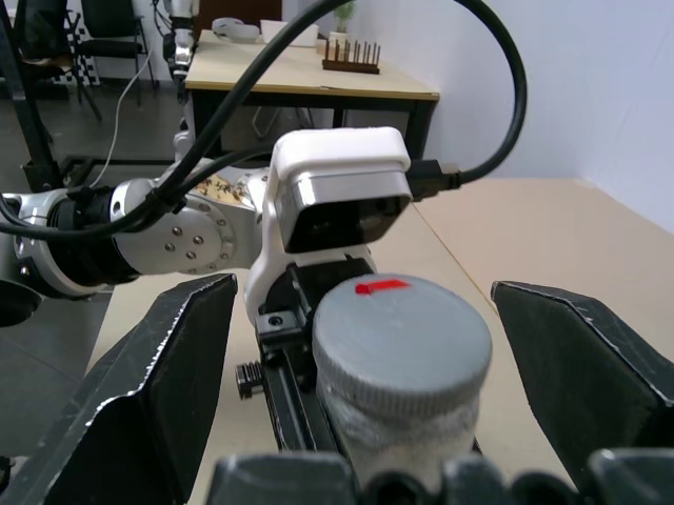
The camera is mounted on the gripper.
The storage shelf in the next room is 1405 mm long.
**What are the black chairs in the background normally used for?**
They are normally used for sitting on.

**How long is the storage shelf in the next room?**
The storage shelf in the next room is 1405 mm long.

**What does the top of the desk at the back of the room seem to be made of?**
It seems to be made of wood or a wood-like board.

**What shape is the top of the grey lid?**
Round, like a disc

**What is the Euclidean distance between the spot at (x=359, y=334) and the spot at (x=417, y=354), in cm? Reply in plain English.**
Looks like 1.4 cm.

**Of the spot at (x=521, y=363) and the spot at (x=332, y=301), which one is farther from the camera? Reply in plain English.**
The spot at (x=332, y=301) is deeper.

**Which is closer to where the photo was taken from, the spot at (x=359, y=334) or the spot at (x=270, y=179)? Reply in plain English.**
Should be the spot at (x=359, y=334).

